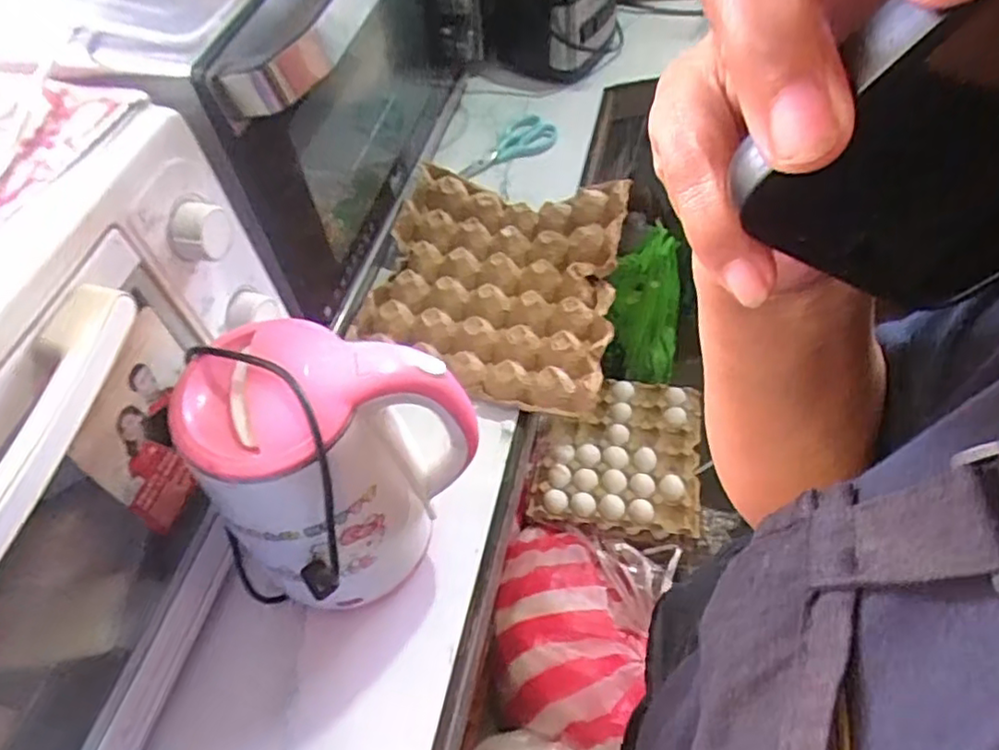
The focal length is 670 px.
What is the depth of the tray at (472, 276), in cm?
74.4
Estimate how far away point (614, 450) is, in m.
1.169
